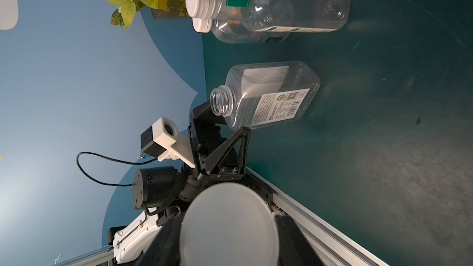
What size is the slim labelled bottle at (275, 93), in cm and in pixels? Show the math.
Physical size ≈ 16.6 cm
Edge pixels: (210, 100), (318, 90)
Apparent size = √((318 − 210)² + (100 − 90)²) = 108 px
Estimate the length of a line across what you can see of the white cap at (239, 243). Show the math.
Physical size ≈ 3.7 cm
Edge pixels: (180, 250), (278, 240)
Apparent size = √((278 − 180)² + (250 − 240)²) = 99 px
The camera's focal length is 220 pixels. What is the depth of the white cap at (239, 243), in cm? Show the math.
Distance from the camera = focal length × physical size ÷ apparent size = 220 × 3.7 ÷ 99 = 8.2 cm
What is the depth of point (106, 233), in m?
0.713
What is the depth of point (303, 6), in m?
0.247
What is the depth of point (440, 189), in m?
0.216
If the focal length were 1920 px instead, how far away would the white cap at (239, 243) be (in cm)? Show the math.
Distance from the camera = focal length × physical size ÷ apparent size = 1920 × 3.7 ÷ 99 = 71.8 cm
